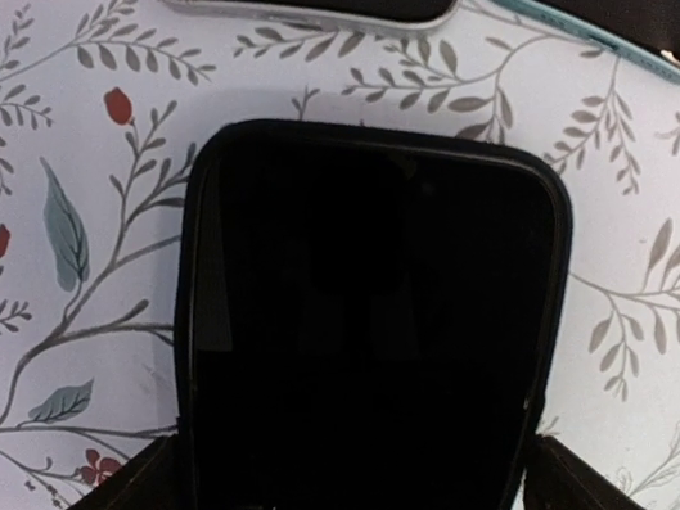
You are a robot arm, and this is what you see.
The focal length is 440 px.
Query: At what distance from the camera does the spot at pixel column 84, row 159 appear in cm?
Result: 9.0
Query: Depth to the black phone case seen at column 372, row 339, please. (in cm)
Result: 8.4
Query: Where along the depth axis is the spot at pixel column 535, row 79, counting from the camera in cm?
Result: 8.6
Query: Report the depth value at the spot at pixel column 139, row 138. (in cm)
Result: 8.9
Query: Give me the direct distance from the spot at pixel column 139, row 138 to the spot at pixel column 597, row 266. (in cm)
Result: 10.9
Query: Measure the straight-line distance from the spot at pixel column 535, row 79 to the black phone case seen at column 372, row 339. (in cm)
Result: 6.7
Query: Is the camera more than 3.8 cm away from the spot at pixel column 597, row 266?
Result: yes
